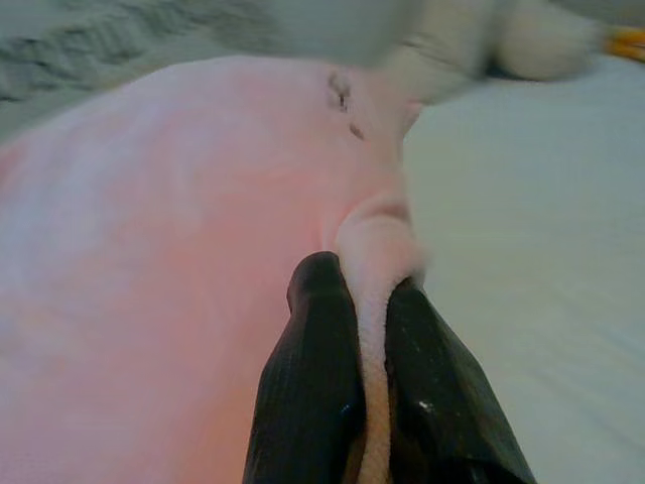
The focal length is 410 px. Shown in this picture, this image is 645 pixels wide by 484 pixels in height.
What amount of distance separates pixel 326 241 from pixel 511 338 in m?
0.348

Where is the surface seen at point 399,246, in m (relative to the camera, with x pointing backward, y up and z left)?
(-0.083, -0.002, -0.016)

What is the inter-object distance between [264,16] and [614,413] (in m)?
0.871

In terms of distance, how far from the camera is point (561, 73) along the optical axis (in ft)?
2.877

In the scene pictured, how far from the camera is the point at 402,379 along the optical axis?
5.8 centimetres

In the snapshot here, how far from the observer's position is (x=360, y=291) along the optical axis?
0.238 ft

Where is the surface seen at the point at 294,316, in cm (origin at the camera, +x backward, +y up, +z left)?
(-7.0, -1.3, 0.4)

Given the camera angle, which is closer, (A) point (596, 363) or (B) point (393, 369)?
(B) point (393, 369)

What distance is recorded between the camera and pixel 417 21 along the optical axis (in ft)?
2.859

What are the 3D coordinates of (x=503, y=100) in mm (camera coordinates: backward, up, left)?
(-911, 308, -407)

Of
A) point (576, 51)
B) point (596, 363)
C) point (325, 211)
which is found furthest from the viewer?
point (576, 51)

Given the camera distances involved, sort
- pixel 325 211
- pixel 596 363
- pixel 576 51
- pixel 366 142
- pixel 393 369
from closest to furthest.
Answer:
pixel 393 369, pixel 325 211, pixel 366 142, pixel 596 363, pixel 576 51

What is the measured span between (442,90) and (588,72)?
329 millimetres

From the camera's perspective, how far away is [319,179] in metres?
0.144

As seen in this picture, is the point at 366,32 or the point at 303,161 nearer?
the point at 303,161

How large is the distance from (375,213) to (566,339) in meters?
0.360

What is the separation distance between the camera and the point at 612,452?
294mm

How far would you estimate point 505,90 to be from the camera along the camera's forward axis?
3.110 ft

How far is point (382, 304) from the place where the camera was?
0.226 ft

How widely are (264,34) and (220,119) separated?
0.782 m

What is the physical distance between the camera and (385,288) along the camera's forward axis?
0.071m

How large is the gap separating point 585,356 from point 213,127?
367 mm

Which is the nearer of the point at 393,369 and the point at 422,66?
the point at 393,369
